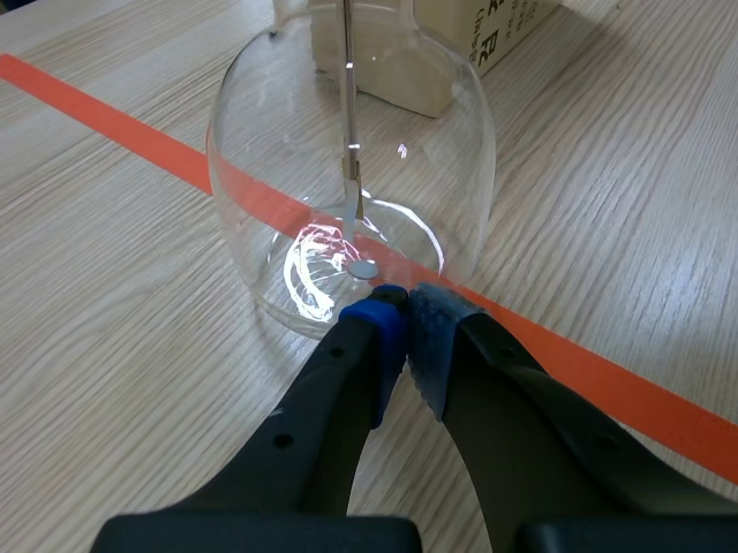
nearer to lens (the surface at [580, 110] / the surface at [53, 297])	surface at [53, 297]
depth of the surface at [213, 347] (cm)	17.4
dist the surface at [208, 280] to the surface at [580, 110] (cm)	22.0
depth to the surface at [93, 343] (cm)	17.6
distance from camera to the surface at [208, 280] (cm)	19.2
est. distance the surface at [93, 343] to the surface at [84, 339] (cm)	0.5
